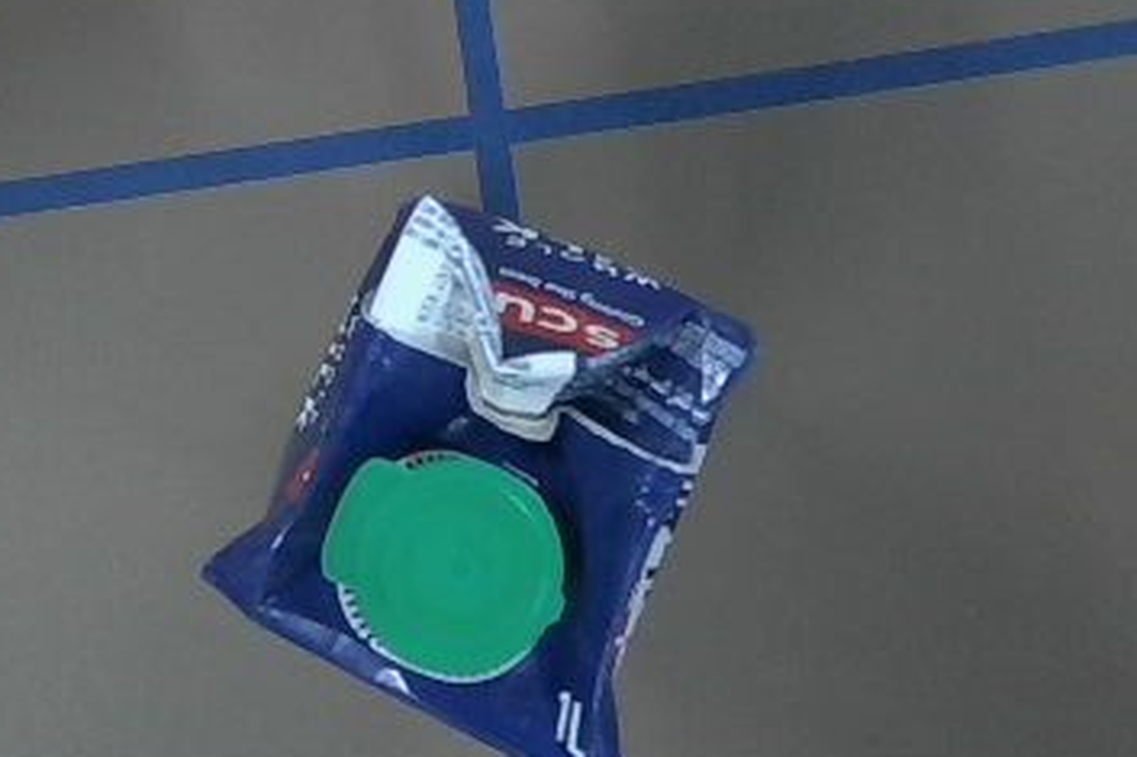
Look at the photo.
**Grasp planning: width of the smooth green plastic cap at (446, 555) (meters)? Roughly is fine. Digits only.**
0.03

